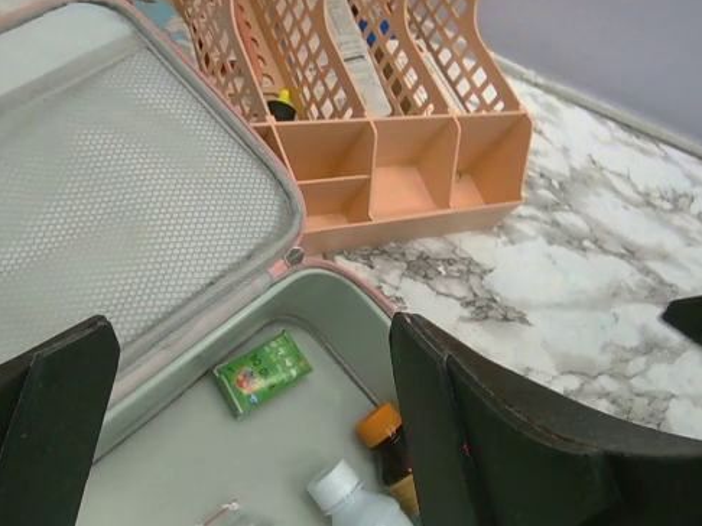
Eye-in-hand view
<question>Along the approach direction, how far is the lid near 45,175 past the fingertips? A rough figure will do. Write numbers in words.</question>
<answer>Fifteen centimetres</answer>
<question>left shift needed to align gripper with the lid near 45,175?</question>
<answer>Yes</answer>
